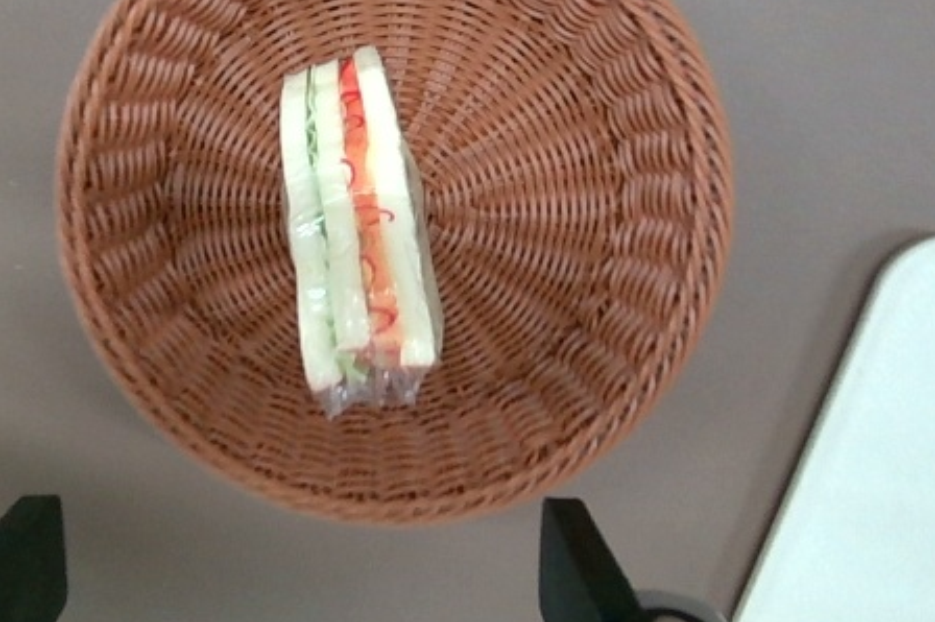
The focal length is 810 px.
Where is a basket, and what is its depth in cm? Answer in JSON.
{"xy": [574, 32], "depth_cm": 36.4}
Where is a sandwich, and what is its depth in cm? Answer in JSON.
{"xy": [360, 232], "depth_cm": 30.5}
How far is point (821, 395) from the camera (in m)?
0.42
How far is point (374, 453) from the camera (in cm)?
40.3
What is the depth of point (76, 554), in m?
0.46
